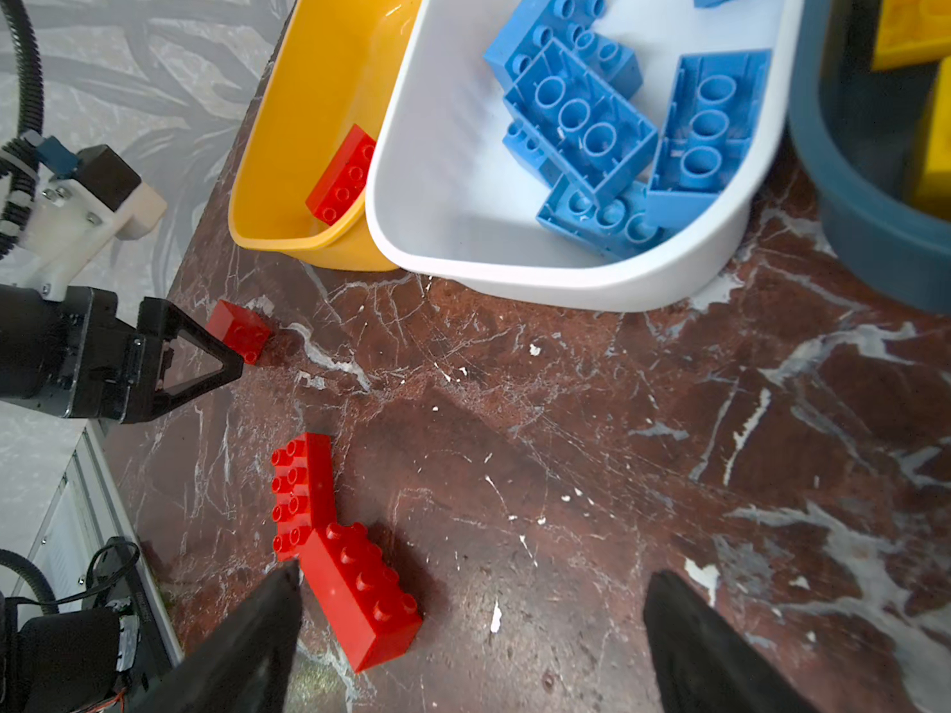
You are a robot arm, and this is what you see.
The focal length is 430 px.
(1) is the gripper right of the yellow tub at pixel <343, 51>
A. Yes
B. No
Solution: A
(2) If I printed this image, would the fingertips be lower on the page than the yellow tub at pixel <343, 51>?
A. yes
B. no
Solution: A
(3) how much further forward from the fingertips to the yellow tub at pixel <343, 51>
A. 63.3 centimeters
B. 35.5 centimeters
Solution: B
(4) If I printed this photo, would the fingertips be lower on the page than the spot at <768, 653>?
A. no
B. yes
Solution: A
